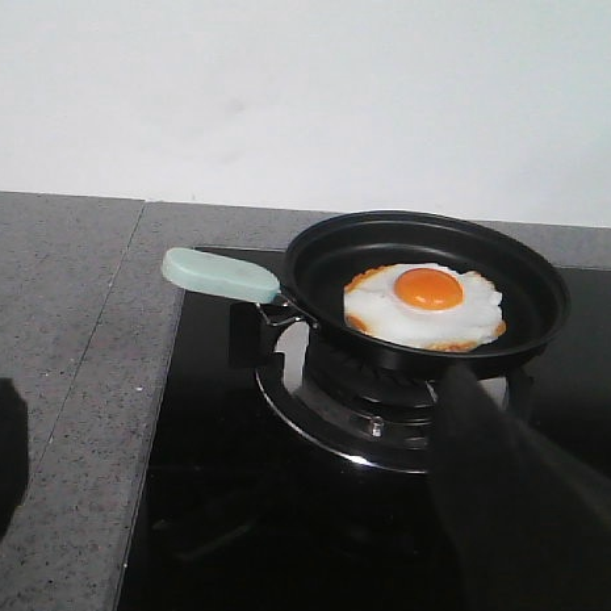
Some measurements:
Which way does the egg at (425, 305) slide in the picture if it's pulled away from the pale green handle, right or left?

right

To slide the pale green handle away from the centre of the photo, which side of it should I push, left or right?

right

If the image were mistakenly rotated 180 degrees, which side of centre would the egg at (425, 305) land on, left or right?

left

